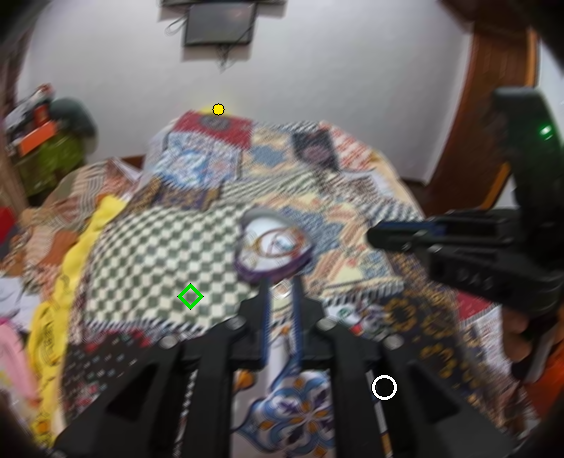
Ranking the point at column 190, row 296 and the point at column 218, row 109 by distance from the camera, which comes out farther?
The point at column 218, row 109 is deeper.
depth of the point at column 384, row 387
About 5 cm from the camera.
